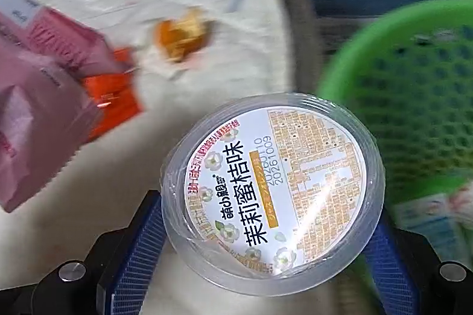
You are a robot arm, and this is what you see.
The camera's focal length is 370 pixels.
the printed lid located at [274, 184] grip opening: 69 mm.
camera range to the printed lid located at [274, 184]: 111 mm.
